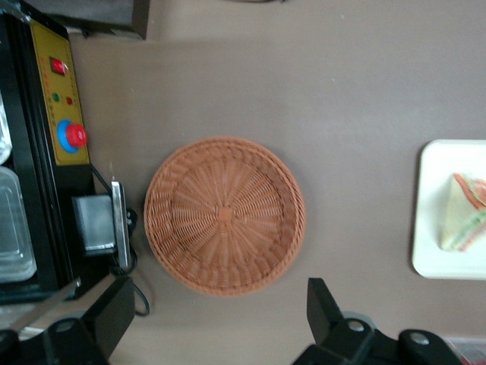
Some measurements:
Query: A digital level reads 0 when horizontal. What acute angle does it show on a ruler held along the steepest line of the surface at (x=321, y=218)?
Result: 0 degrees
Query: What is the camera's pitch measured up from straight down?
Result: 7 degrees
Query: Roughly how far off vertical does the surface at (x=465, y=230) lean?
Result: 90 degrees
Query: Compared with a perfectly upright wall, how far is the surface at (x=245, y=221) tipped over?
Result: 87 degrees
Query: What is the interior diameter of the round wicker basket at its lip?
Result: 27.4 cm
